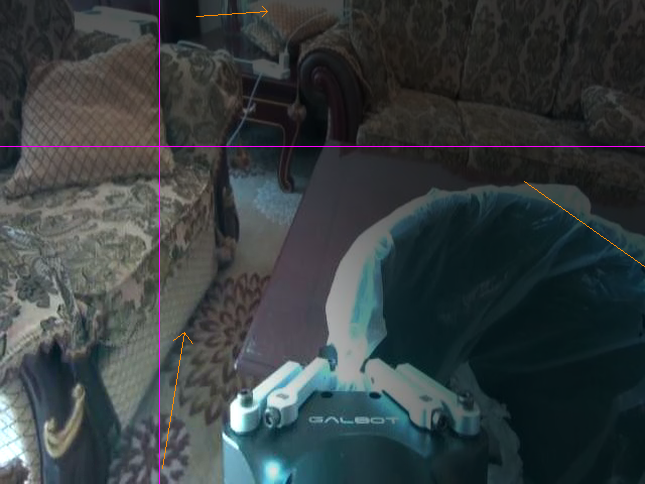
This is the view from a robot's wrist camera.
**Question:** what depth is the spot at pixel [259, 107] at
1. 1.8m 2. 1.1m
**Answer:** 1

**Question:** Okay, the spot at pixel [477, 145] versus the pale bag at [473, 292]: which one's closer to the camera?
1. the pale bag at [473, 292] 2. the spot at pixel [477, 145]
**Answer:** 1

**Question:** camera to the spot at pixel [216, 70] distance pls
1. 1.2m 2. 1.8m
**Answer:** 1

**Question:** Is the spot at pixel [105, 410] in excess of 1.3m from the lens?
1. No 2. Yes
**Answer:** 1

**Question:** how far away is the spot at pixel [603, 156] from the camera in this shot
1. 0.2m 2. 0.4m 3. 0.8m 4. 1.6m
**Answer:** 4

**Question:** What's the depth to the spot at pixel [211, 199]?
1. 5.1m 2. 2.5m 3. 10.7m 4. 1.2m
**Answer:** 4

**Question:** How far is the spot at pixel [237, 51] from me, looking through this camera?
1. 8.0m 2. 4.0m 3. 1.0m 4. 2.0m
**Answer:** 4

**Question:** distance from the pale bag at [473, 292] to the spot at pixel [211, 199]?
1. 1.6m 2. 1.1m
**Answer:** 2

